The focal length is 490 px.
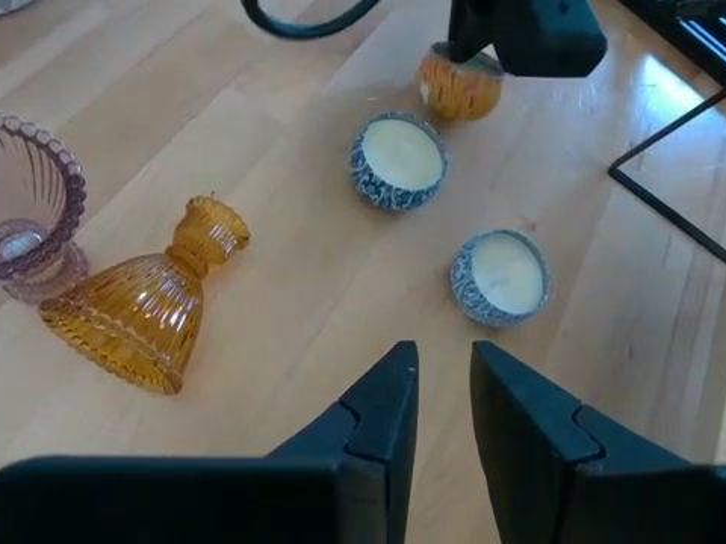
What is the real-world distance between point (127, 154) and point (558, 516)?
30.5 cm

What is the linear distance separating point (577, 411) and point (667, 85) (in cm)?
52.9

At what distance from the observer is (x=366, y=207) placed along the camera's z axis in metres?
0.33

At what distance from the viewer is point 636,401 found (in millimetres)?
342

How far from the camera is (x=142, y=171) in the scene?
0.972 feet

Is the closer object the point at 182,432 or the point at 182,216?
the point at 182,432

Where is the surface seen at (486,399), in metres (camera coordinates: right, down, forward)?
(0.022, 0.023, 0.087)

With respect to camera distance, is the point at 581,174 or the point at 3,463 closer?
the point at 3,463

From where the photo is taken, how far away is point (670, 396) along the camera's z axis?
0.35 meters

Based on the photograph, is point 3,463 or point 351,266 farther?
point 351,266

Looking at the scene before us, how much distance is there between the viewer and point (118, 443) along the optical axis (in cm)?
25.0

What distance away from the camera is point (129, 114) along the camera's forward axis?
30.5 centimetres

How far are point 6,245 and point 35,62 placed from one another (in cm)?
15.2

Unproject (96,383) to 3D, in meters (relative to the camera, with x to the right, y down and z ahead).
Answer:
(-0.135, 0.056, 0.256)

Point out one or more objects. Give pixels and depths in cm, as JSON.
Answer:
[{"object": "tipped amber holder", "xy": [142, 304], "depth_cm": 22.4}]

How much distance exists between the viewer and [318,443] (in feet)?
0.20

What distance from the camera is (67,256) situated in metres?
0.26

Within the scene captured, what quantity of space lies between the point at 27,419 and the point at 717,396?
1.010 ft
